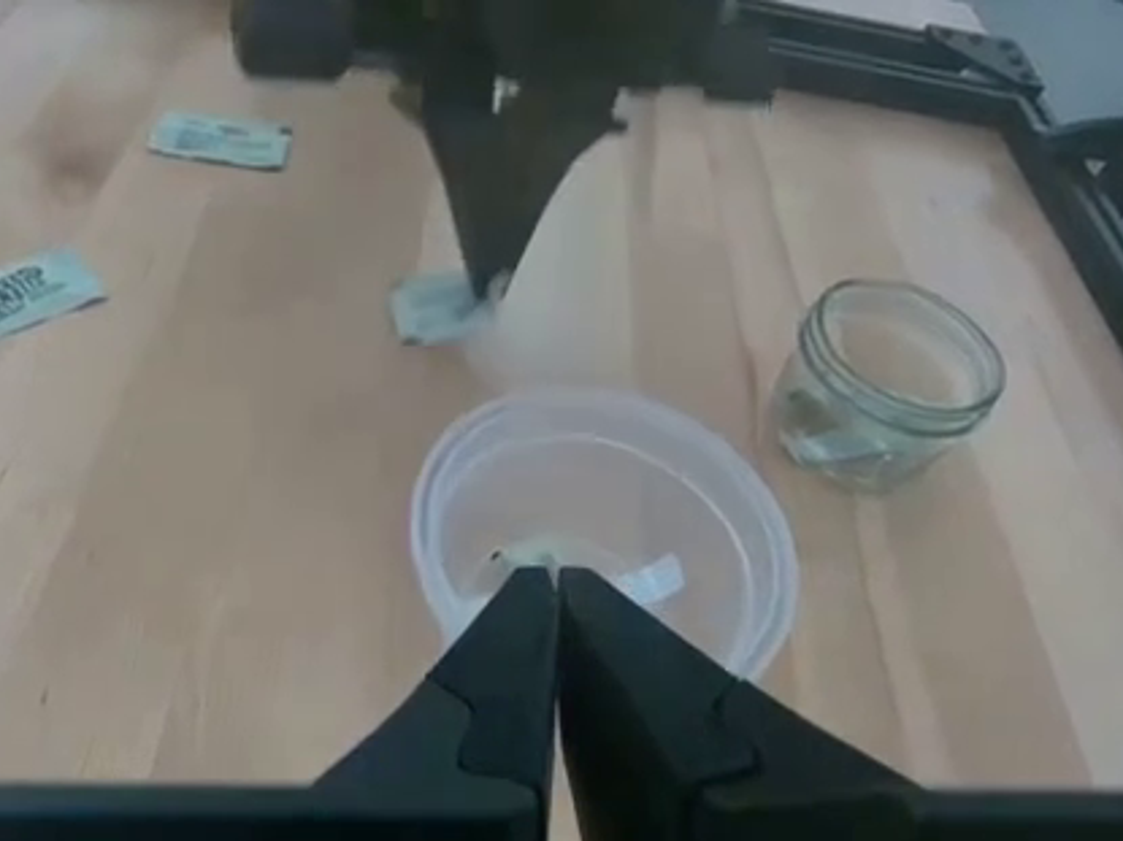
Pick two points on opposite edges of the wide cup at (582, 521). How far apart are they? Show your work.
Physical span ≈ 10.7 cm
Edge pixels: (412, 499), (793, 550)
Span in the image = √((793 - 412)² + (550 - 499)²) = 384 px
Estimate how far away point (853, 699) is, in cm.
27.9
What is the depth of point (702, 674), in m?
0.077
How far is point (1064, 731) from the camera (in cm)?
28.3
